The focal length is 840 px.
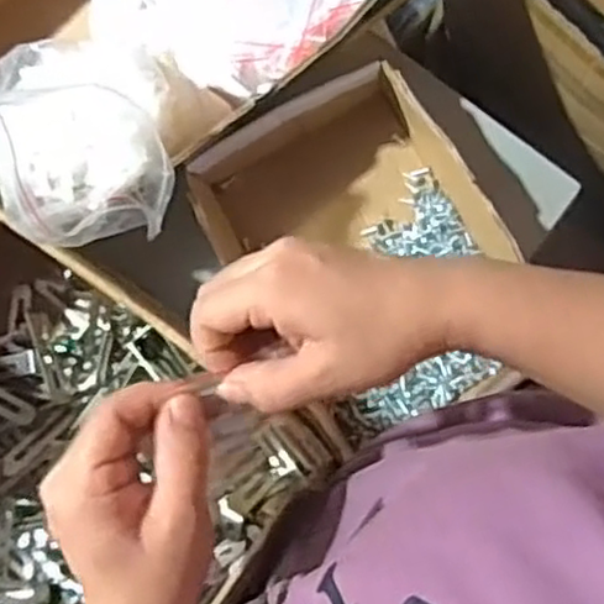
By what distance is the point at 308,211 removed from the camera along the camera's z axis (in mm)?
640

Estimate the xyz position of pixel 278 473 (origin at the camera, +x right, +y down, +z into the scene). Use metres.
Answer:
(-0.013, 0.112, 0.596)

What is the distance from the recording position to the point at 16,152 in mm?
547

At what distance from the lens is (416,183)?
62.3 centimetres

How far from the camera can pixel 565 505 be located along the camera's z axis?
0.890 ft

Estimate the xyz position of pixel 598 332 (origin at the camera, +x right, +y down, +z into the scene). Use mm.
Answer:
(135, 14, 375)

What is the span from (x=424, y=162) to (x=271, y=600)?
35.7 cm

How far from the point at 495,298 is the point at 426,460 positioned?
7.6 cm

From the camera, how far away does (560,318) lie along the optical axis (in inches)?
14.67

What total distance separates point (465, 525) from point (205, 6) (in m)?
0.477

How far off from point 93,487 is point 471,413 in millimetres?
237

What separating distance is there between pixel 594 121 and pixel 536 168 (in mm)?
103

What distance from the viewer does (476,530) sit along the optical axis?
0.961 feet

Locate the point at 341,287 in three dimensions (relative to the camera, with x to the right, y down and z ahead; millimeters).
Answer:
(18, -8, 374)

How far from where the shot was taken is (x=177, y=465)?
0.389m

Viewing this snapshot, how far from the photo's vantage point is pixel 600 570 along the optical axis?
0.799 ft

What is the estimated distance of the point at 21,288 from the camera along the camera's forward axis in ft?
2.140
